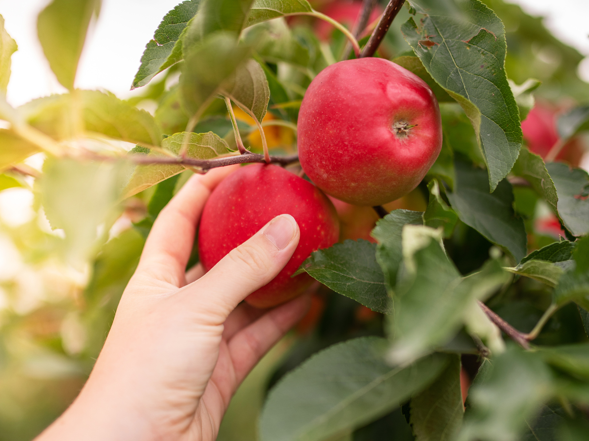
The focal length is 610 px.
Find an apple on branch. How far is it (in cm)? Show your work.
Location: (255, 212)
Edges: (208, 199), (329, 246)
Span in the image = sqrt((329 - 208)^2 + (246 - 199)^2) = 130 px
Physical span: about 6.7 cm
Depth = focal length * physical span / span in the image = 610 * 6.7 / 130 = 31.4 cm
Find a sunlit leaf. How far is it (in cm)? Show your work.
Location: (472, 74)
Edges: (440, 12), (511, 166)
Span in the image = sqrt((511 - 440)^2 + (166 - 12)^2) = 170 px
Physical span: about 7.7 cm
Depth = focal length * physical span / span in the image = 610 * 7.7 / 170 = 27.6 cm
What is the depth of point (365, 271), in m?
0.275
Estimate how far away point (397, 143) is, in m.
0.275
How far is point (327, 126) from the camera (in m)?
0.280
